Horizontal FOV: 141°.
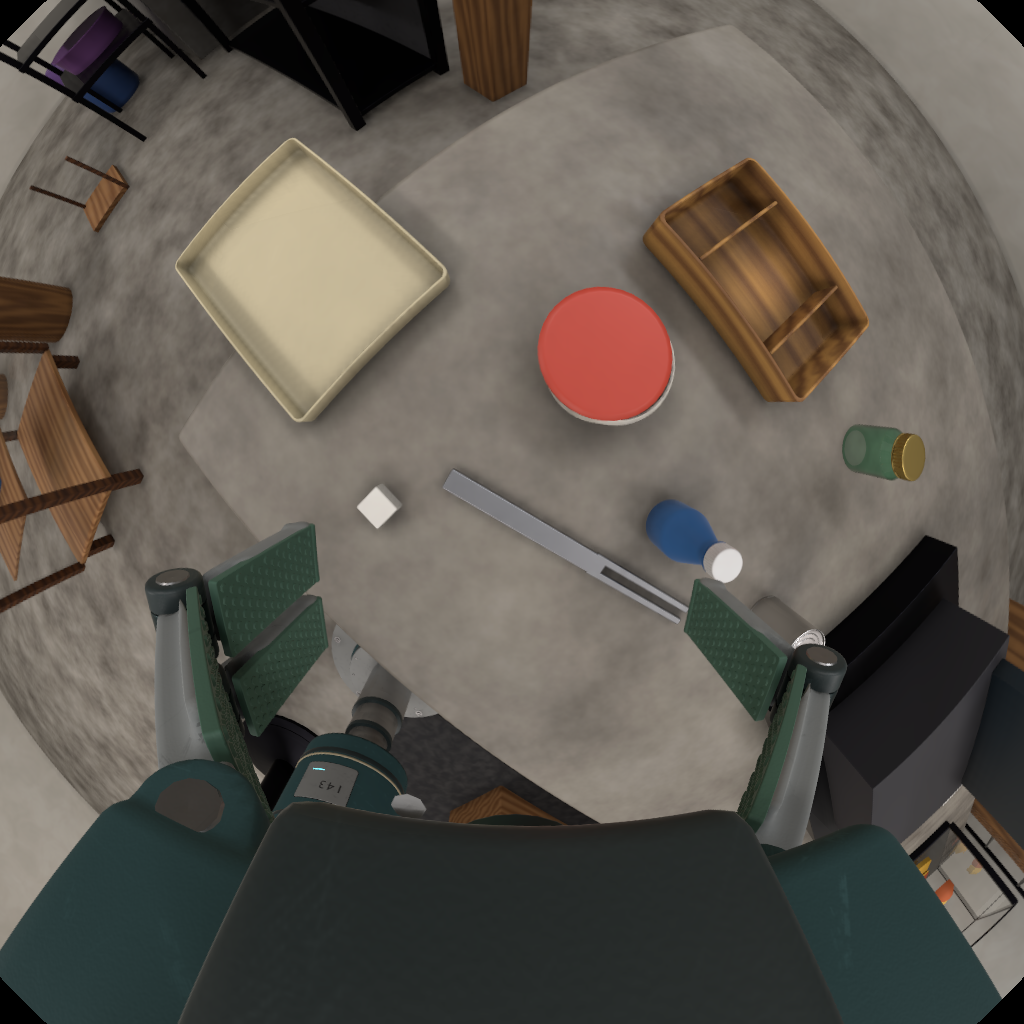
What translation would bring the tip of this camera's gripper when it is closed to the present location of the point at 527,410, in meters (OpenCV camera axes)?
(0.017, -0.133, 0.212)

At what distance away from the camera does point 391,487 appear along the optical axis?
398 mm

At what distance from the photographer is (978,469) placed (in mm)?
396

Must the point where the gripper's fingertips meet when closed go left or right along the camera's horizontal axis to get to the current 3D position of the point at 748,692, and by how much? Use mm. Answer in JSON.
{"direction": "right", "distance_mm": 84}

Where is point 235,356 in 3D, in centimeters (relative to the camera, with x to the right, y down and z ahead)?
(-30.1, -16.9, 36.3)

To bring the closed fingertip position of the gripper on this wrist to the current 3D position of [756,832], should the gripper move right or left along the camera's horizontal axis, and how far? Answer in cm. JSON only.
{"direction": "right", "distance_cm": 4.9}

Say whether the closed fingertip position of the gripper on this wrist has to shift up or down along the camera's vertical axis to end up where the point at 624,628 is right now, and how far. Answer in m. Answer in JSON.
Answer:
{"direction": "down", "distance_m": 0.090}

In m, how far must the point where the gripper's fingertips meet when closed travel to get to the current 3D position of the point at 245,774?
0.13

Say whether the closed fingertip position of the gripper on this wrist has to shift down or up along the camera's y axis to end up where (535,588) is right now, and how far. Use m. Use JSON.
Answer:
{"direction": "down", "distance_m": 0.041}

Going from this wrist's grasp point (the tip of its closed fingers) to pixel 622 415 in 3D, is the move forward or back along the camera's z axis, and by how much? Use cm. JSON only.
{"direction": "forward", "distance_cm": 14.7}

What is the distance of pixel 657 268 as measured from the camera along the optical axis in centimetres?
35.1

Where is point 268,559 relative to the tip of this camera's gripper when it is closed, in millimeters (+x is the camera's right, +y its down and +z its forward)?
(-81, -22, -45)

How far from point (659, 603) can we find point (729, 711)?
0.22m

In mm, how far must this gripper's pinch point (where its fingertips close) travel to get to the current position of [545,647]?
292

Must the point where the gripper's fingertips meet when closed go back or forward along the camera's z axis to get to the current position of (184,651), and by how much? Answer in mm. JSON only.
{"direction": "back", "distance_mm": 107}

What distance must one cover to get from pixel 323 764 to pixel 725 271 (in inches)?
44.83

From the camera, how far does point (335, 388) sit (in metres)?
0.35

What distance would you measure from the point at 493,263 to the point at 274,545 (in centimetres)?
33.8

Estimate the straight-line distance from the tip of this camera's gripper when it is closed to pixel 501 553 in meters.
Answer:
0.24

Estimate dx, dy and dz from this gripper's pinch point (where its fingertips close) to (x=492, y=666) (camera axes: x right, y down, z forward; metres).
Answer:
(-0.019, 0.135, 0.273)
